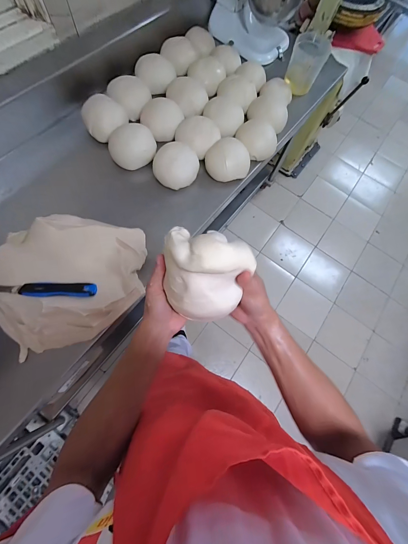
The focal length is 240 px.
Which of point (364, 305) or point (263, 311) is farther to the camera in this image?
point (364, 305)

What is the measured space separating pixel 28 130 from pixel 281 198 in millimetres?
1575

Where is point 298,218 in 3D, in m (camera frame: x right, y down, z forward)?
(0.712, -0.399, 1.782)

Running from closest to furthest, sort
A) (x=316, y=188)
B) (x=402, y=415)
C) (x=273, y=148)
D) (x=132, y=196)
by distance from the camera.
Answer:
(x=132, y=196) < (x=273, y=148) < (x=402, y=415) < (x=316, y=188)

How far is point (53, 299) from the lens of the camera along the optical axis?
20.55 inches

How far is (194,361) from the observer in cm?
72.8

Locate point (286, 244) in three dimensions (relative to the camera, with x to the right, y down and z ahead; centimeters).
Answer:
(59.0, -19.4, 168.9)

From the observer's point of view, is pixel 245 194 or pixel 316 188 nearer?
pixel 245 194

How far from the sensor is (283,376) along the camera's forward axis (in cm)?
37.7

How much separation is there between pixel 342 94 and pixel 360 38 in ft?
0.800

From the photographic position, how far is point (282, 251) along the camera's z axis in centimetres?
166.7

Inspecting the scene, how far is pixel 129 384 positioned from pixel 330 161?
238.5cm

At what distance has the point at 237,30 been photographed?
3.519 ft

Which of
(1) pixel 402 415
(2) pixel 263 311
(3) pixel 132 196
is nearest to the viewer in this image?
(2) pixel 263 311

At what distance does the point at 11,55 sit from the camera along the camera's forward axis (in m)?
0.666

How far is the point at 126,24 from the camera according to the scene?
846 mm

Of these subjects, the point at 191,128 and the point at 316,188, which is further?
the point at 316,188

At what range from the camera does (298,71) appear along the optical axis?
37.33 inches

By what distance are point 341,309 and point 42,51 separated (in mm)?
1857

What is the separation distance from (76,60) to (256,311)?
0.990 metres

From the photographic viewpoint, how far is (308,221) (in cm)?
178.7

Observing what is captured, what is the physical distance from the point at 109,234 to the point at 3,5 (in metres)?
0.675

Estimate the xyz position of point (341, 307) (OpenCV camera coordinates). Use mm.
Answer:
(904, 236, 1564)
